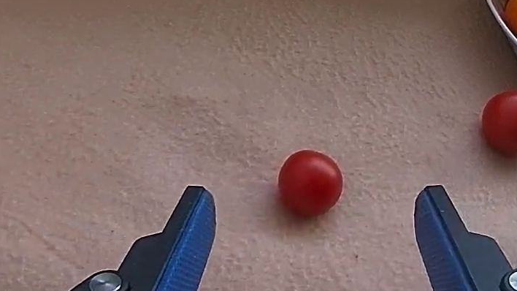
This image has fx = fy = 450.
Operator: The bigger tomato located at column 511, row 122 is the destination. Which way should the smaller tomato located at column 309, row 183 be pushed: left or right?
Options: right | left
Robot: right
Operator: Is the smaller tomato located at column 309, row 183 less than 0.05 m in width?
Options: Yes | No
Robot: Yes
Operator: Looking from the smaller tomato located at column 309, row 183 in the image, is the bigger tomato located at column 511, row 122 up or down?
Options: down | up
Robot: up
